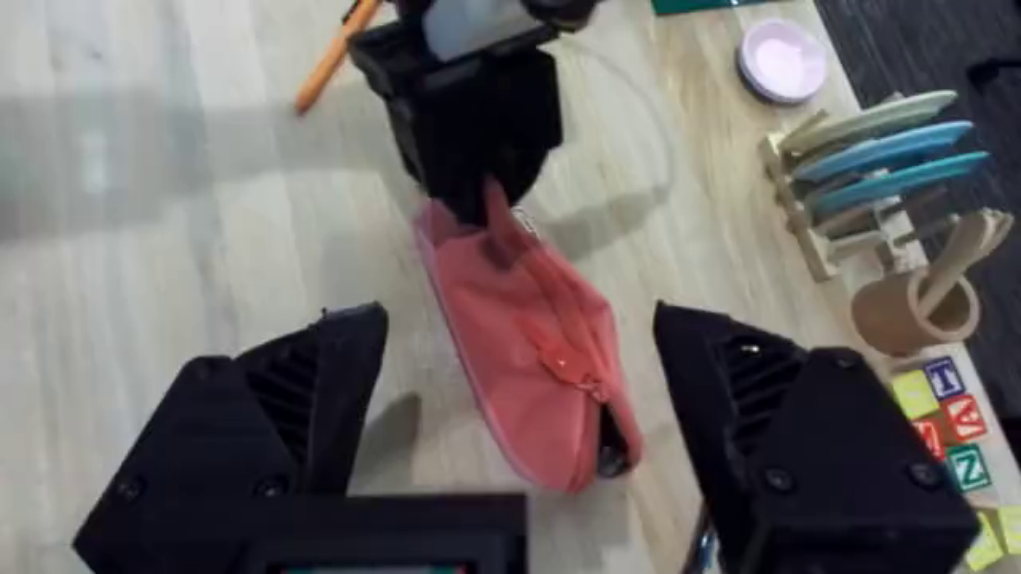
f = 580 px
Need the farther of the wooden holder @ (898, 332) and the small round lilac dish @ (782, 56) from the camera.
the small round lilac dish
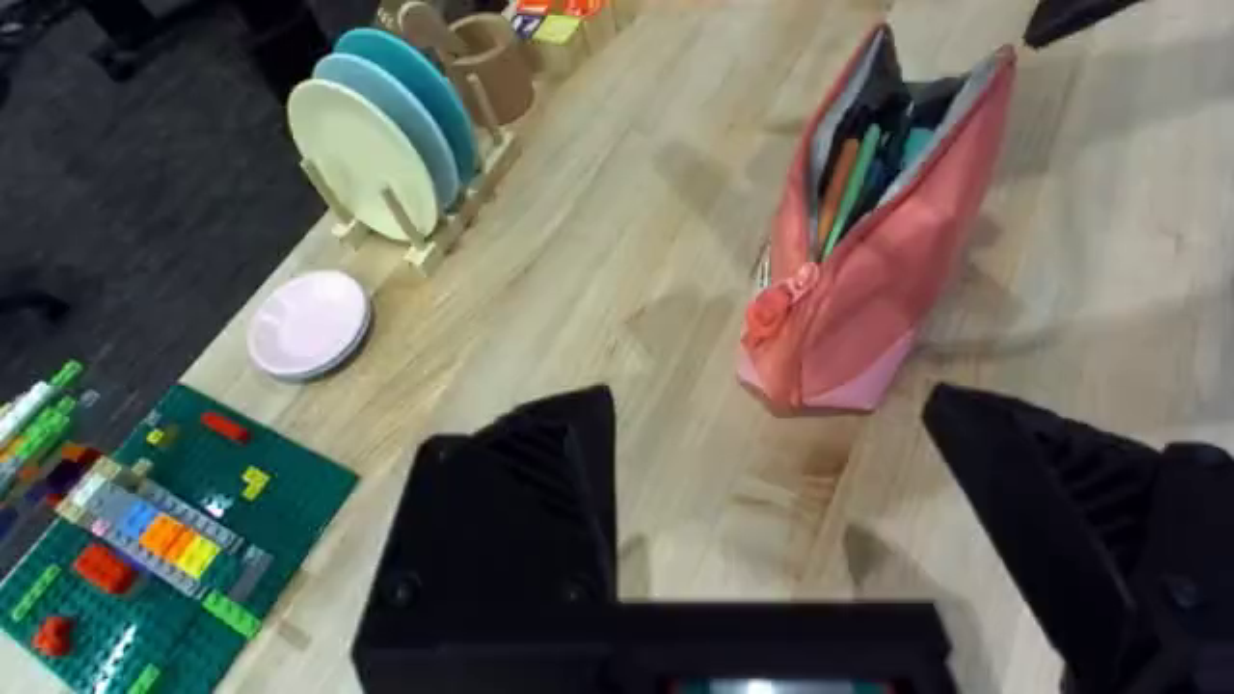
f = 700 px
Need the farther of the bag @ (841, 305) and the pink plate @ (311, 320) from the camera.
the pink plate
